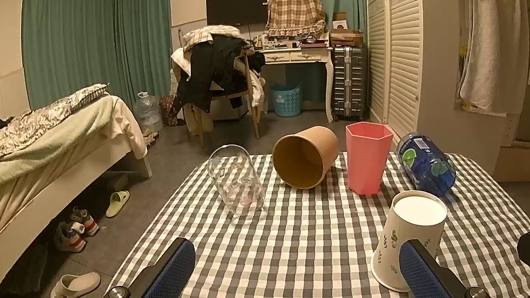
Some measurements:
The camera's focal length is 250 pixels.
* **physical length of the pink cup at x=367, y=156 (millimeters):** 109
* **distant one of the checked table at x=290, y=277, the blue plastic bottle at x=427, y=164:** blue plastic bottle
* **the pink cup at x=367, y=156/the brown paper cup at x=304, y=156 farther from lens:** brown paper cup
